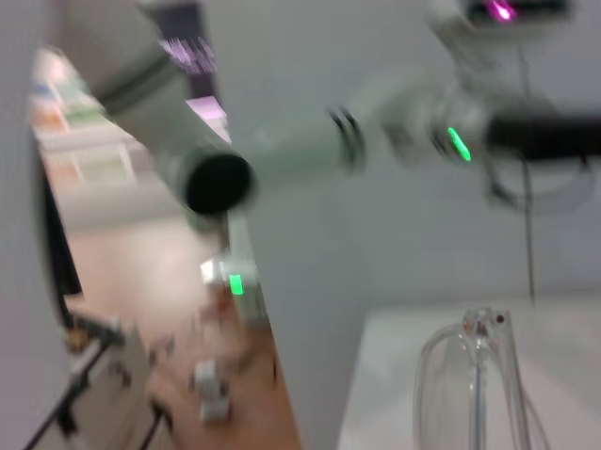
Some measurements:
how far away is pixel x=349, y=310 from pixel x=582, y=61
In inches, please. Approx. 17 inches.
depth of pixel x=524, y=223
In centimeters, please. Approx. 76 centimeters.
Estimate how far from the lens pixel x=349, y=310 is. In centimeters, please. Approx. 83 centimeters.
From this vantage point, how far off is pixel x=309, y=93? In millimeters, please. Approx. 706 millimeters.
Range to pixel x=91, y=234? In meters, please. Approx. 3.93 meters.
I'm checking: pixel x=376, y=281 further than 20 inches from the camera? Yep.
